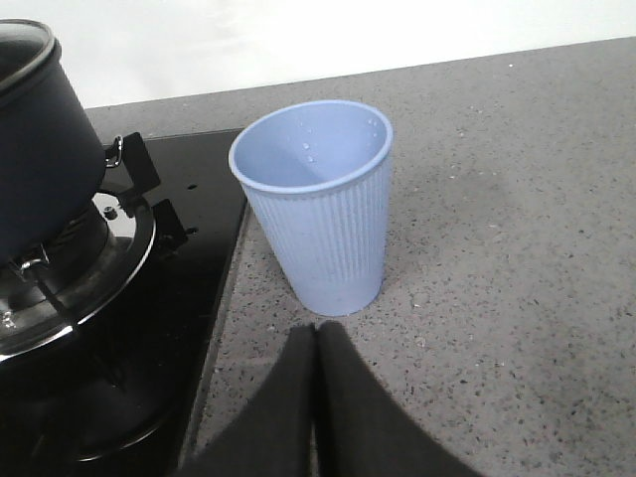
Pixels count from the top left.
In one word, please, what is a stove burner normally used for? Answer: Cooking
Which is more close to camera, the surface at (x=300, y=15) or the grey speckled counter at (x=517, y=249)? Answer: the grey speckled counter at (x=517, y=249)
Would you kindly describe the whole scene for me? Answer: A light blue, ribbed plastic cup stands on a speckled grey countertop. To its left is a black stovetop with a dark pot on a burner, and a pale wall runs along the back. A dark, blurry shape, probably part of the gripper, reaches up from the bottom edge.
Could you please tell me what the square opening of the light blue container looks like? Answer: The opening of the light blue container is actually round, not square.
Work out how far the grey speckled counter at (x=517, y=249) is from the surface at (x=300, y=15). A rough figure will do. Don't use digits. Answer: thirty-four centimetres
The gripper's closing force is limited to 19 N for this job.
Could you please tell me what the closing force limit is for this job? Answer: It is 19 N.
